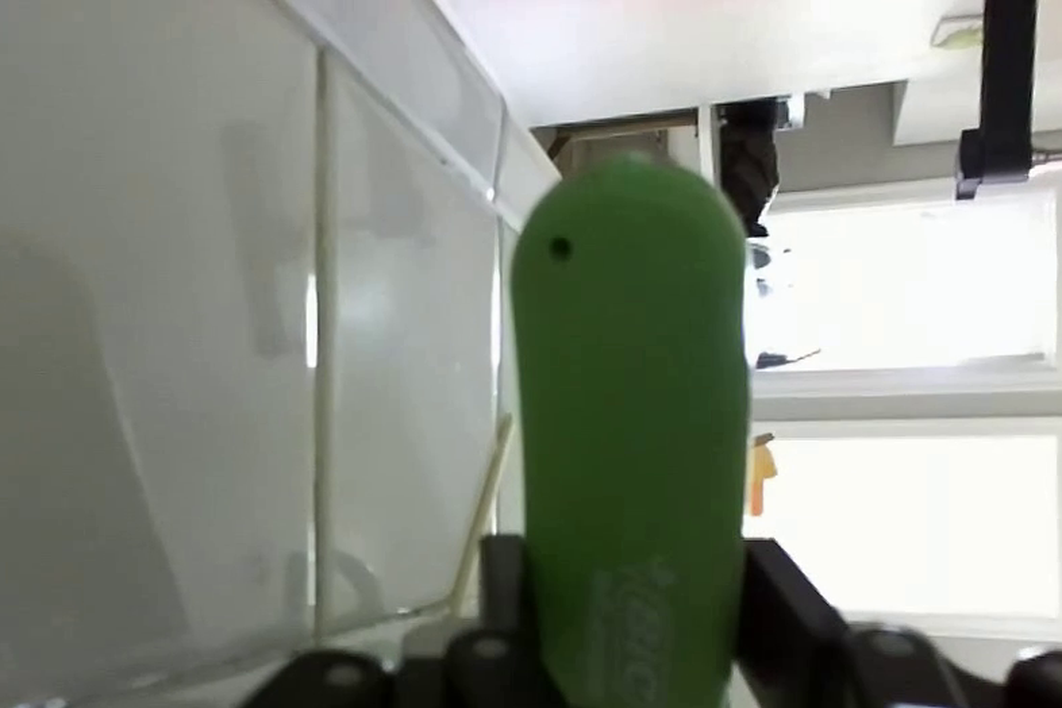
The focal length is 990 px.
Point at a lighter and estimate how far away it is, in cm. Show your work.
Location: (634, 393)
Endpoints: (522, 495), (744, 486)
Apparent size = sqrt((744 - 522)^2 + (495 - 486)^2) = 222 px
Actual size: about 3.3 cm
Depth = focal length * actual size / apparent size = 990 * 3.3 / 222 = 14.7 cm
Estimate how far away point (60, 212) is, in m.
0.12
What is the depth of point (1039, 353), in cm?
453.9
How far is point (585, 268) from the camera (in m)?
0.14
